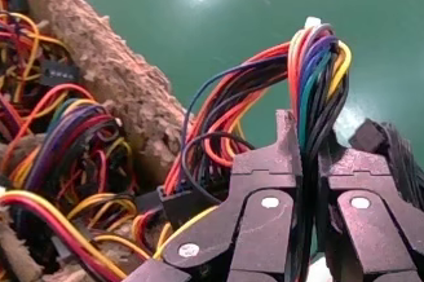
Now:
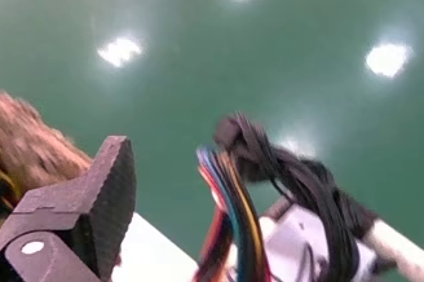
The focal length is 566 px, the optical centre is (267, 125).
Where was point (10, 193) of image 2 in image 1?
[126, 161]
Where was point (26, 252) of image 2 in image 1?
on the gripper
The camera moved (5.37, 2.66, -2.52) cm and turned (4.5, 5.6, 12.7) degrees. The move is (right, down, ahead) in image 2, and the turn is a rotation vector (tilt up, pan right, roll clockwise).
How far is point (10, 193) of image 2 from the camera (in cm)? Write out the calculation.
In image 1: (126, 161)
Lens distortion: small
Without the rotation = (126, 161) rotated by (-4.5, -5.6, -12.7) degrees = (81, 245)
Shift in x = 81 - 10 = 71 px
Pixels from centre = 81 - 267 = -186 px
Depth = (focal length · move right - pixels from centre · move ahead) / shift = (566 · 5.37 - (-186) · (-2.52)) / 71 = (3039.42 - 468.72) / 71 = 2570.7 / 71 = 36.2 cm
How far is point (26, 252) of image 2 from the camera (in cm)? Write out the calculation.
In image 1: it moves with the camera, so can't triangulate
Depth by eye ≈ 9.9 cm
